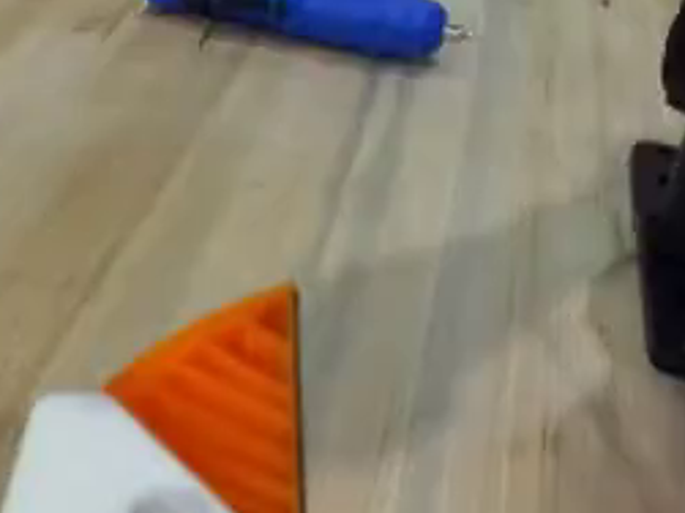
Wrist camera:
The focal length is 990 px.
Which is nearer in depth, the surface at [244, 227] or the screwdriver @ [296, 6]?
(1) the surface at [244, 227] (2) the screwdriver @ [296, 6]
1

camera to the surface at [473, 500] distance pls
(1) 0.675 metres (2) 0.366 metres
2

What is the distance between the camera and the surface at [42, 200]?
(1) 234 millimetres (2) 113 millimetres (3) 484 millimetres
3

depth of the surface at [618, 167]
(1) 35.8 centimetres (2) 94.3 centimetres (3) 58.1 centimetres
3

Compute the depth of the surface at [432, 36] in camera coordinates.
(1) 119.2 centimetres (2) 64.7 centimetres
2

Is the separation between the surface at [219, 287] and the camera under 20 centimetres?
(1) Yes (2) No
2

